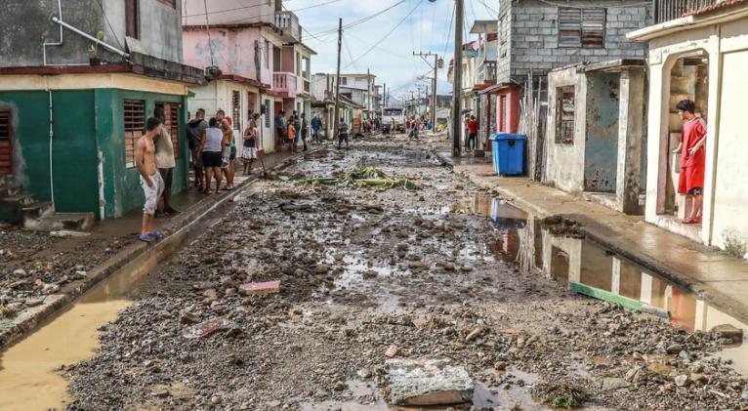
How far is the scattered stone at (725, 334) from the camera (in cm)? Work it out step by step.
Edges: (712, 328), (743, 339)
Real size ≈ 27.9 cm
Size in pixels = √((743 - 712)² + (339 - 328)²) = 33 px
Focal length ≈ 750 px
Depth = focal length × real size / size in pixels = 750 × 27.9 / 33 = 634.1 cm
